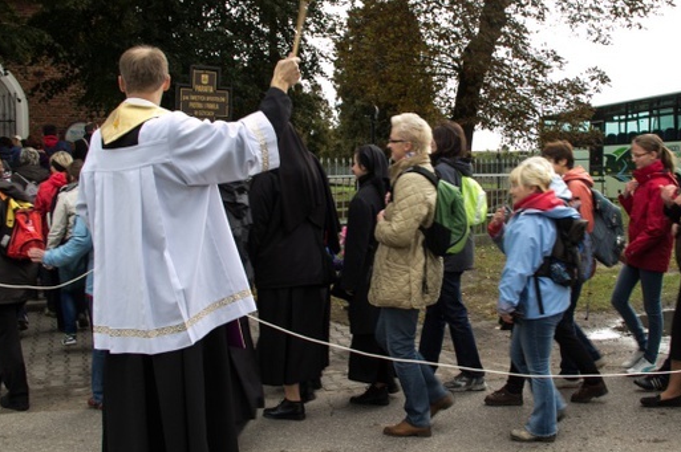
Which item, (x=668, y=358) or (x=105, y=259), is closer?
(x=105, y=259)

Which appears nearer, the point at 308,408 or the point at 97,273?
the point at 97,273

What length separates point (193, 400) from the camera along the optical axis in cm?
396

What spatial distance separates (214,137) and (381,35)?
16.3m

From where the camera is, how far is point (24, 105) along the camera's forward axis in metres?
22.9

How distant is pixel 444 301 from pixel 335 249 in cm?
85

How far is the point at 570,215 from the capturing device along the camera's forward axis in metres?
5.20

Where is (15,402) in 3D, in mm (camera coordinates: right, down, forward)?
(-2211, 1204, 6383)

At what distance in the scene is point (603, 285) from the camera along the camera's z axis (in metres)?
11.4

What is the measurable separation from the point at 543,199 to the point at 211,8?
58.3 ft

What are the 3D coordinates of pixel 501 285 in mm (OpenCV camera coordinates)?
(908, 338, 5138)

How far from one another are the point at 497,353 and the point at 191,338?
4.65 metres

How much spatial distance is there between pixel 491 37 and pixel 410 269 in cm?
1464

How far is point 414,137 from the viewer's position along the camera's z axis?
5.43 m

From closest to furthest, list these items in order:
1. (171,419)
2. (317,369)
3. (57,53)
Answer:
(171,419) → (317,369) → (57,53)

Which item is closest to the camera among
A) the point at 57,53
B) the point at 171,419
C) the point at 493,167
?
the point at 171,419

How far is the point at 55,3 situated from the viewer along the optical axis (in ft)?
51.1

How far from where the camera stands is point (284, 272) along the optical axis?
591cm

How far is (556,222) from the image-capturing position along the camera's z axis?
523cm

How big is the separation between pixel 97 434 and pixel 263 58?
1736 cm

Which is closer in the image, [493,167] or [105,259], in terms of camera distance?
[105,259]

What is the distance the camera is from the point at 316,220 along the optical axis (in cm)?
602

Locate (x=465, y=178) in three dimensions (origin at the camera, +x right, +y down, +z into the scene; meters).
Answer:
(0.91, -0.35, 6.62)
